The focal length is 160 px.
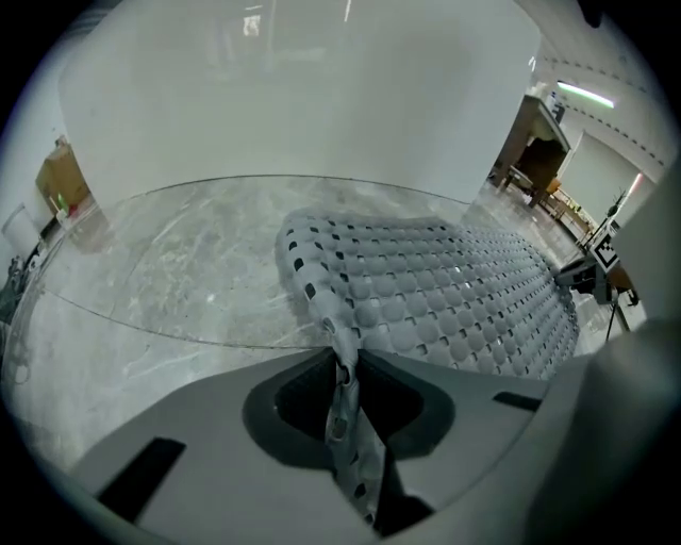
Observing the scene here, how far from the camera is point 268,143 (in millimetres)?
264

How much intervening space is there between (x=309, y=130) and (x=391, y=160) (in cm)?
18.6

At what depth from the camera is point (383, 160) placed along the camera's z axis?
1.025 feet

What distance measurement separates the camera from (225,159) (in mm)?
268

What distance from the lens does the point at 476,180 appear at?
1.114 feet

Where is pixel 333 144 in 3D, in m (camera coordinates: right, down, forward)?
(-0.022, -0.260, 0.282)

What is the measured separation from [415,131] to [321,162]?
0.212m

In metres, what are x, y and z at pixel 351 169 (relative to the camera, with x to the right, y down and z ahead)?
(0.016, -0.225, 0.325)

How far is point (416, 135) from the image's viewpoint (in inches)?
10.48

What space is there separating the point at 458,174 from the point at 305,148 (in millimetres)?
378

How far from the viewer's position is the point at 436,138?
26.8 centimetres

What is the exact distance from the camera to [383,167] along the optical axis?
12.79 inches

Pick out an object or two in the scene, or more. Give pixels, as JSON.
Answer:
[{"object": "mat", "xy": [447, 293]}]

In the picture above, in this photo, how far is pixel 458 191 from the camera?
1.212 feet

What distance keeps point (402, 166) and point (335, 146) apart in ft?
0.519
